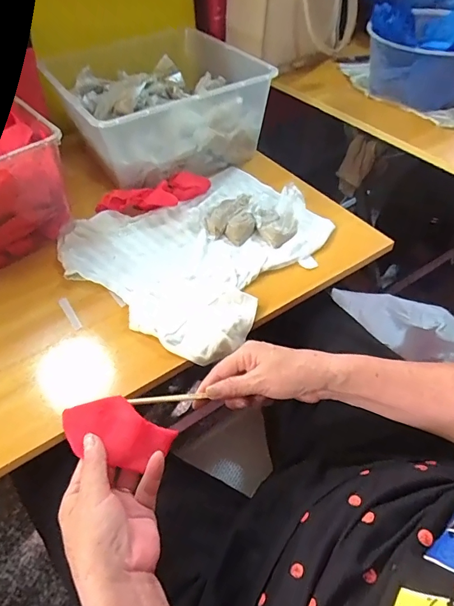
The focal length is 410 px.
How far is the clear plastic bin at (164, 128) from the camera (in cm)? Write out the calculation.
Edges: (69, 117), (277, 70)
True size ≈ 36.7 cm
Size in the image = sqrt((277 - 69)^2 + (117 - 70)^2) = 213 px
Distance = focal length * true size / size in the image = 410 * 36.7 / 213 = 70.6 cm
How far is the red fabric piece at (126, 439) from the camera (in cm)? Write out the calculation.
Edges: (62, 416), (171, 447)
True size ≈ 10.4 cm
Size in the image = sqrt((171 - 62)^2 + (447 - 416)^2) = 113 px
Distance = focal length * true size / size in the image = 410 * 10.4 / 113 = 37.7 cm
